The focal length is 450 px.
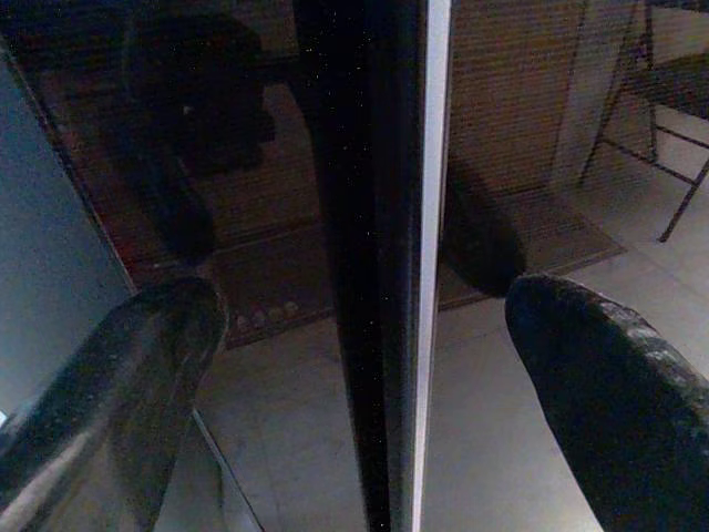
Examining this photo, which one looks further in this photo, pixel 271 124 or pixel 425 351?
pixel 425 351

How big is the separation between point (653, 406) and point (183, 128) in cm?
9.2

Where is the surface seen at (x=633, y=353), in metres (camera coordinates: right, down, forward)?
(0.041, 0.014, 0.066)

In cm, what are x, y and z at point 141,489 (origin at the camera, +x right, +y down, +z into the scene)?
(-3.0, 3.3, 6.4)

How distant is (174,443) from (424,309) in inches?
2.64

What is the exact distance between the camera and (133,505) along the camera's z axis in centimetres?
6.2

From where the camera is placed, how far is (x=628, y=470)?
6.5 centimetres

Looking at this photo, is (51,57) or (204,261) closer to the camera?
(51,57)

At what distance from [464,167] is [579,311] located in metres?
0.037

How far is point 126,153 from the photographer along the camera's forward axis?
8.8 cm

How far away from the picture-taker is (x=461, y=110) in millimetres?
87

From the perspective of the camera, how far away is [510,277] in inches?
4.58

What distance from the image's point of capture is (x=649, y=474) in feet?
0.203

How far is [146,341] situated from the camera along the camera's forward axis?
69 millimetres

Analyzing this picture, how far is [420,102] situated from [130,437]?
6.9cm

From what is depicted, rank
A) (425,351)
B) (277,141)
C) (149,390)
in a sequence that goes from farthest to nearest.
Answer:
(425,351), (277,141), (149,390)

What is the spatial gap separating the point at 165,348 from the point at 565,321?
0.225 ft

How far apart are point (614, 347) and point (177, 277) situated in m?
0.086

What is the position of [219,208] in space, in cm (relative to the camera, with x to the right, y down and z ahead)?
(-3.4, -1.3, 11.4)

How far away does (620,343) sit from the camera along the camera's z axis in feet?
0.225

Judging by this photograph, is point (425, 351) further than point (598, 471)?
Yes

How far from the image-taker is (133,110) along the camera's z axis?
0.082 meters

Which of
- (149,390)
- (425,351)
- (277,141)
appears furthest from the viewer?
(425,351)
